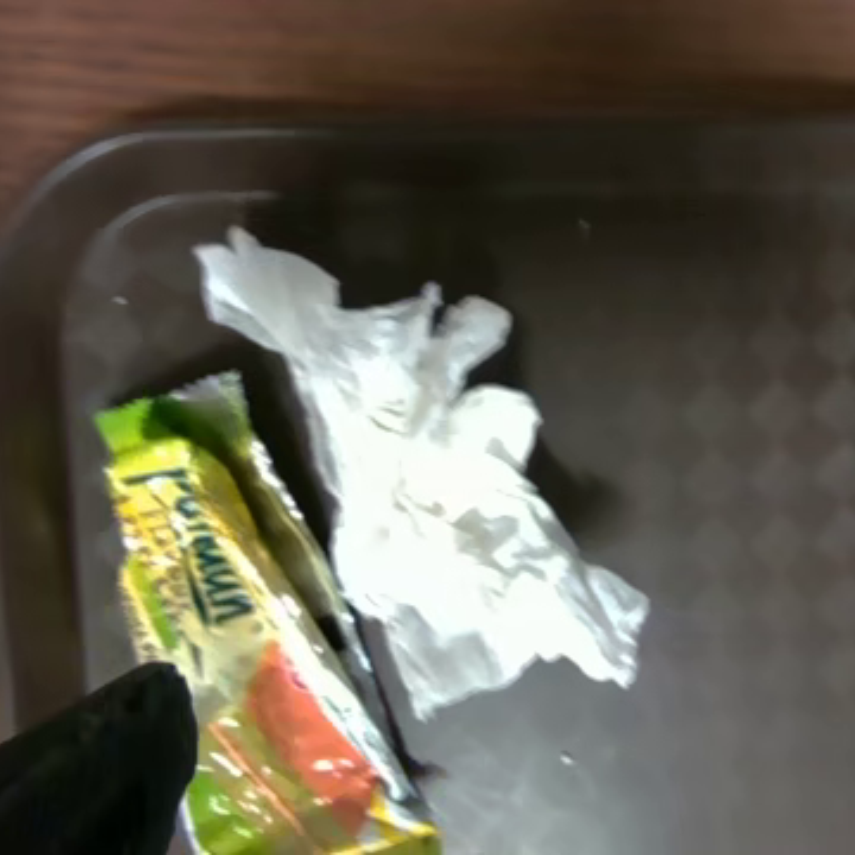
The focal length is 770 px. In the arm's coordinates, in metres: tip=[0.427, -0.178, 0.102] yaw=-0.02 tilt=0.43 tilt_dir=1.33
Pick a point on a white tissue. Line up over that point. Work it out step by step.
White tissue: pixel (461, 568)
Where the gripper would land: (487, 568)
Error right in the image ≈ -0.006 m
Error up in the image ≈ -0.001 m
Image right, in the arm's axes = (cos(yaw), sin(yaw)) = (cos(-0.02), sin(-0.02)) = (1.000, -0.020)
Image up, in the arm's axes = (-sin(yaw), cos(yaw)) = (0.020, 1.000)
Move = error right × image right + error up × image up = -0.006 × (1.000, -0.020) + (-0.001) × (0.020, 1.000) = (-0.006, -0.001) m
Goal = tip + move = (0.427, -0.178) + (-0.006, -0.001) = (0.421, -0.179) m
Distance to move = √((-0.006)² + (-0.001)²) = 0.006 m
Already lined up (within 0.02 m)? 0.006 < 0.02, so yes
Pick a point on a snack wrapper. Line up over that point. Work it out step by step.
Snack wrapper: pixel (298, 784)
Where the gripper would land: (487, 568)
Error right in the image ≈ -0.046 m
Error up in the image ≈ -0.058 m
Image right, in the arm's axes = (cos(yaw), sin(yaw)) = (cos(-0.02), sin(-0.02)) = (1.000, -0.020)
Image up, in the arm's axes = (-sin(yaw), cos(yaw)) = (0.020, 1.000)
Move = error right × image right + error up × image up = -0.046 × (1.000, -0.020) + (-0.058) × (0.020, 1.000) = (-0.047, -0.057) m
Goal = tip + move = (0.427, -0.178) + (-0.047, -0.057) = (0.380, -0.235) m
Distance to move = √((-0.047)² + (-0.057)²) = 0.074 m
Already lined up (within 0.02 m)? 0.074 ≥ 0.02, so no
